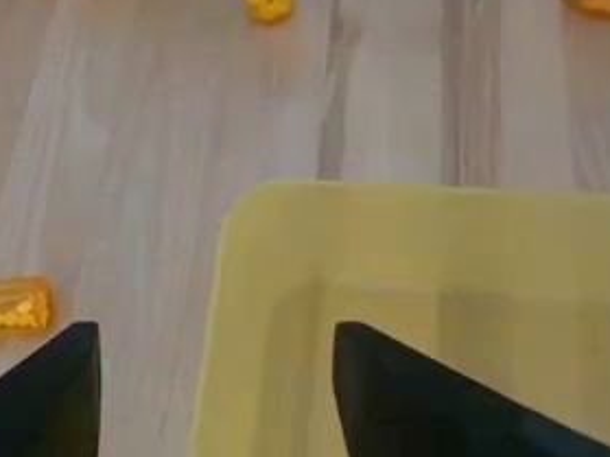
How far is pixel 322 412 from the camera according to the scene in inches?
10.05

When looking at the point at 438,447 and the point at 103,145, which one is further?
the point at 103,145

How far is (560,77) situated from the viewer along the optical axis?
309 mm

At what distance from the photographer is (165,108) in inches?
12.38

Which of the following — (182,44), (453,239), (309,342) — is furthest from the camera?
(182,44)

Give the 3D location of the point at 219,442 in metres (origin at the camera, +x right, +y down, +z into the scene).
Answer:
(-0.031, 0.077, 0.253)

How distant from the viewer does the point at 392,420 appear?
0.088 metres

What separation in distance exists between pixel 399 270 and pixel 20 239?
0.157 m

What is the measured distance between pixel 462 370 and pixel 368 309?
0.124 ft

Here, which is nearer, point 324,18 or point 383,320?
point 383,320

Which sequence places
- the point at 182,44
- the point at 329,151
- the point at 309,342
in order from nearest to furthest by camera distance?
the point at 309,342 → the point at 329,151 → the point at 182,44

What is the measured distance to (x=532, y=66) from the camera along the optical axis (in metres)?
0.312

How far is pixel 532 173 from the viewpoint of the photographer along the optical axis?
0.292 meters

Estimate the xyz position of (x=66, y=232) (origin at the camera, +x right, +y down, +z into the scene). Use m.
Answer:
(-0.102, 0.002, 0.291)

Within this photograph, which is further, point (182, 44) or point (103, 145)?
point (182, 44)

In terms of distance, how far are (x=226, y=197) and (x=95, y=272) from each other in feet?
0.205

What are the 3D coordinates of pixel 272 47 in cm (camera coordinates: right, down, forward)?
(-1.6, -8.2, 32.5)

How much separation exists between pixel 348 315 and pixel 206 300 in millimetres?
54

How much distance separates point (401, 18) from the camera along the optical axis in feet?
1.072

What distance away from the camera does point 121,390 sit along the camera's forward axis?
26.1cm

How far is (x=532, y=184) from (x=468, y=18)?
83mm

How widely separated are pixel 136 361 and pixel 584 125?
19.5cm

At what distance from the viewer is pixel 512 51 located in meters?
0.316
